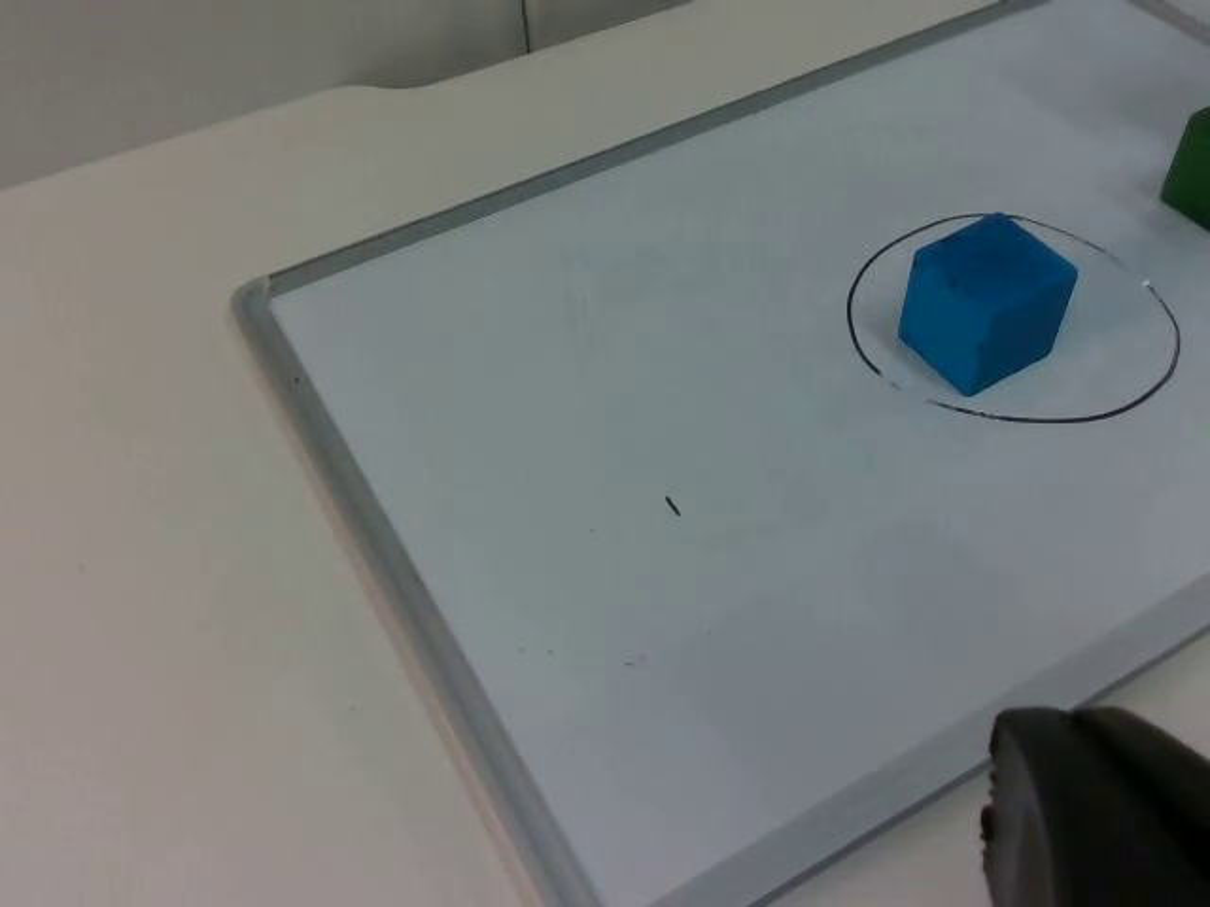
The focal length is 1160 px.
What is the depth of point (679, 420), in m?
0.52
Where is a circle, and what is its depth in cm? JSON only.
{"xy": [1019, 409], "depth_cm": 51.1}
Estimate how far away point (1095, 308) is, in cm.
55.1
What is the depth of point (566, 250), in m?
0.60
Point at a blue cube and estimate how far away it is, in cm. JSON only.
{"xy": [984, 303], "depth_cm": 48.2}
